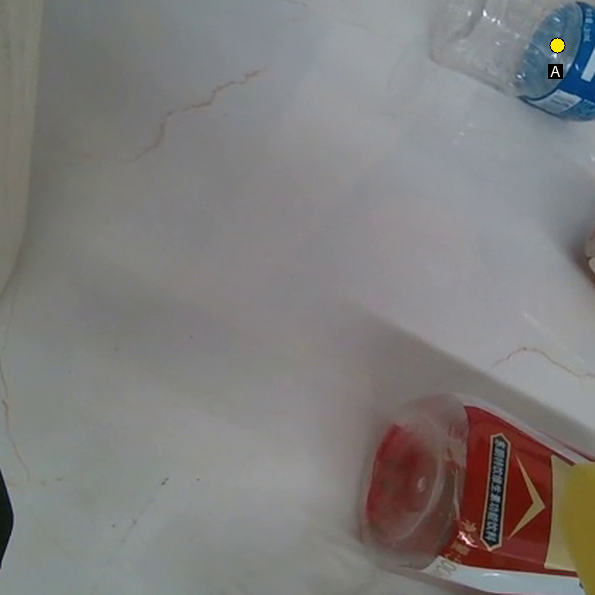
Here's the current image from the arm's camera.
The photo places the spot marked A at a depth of 336 mm.
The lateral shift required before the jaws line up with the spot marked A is 169 mm right.
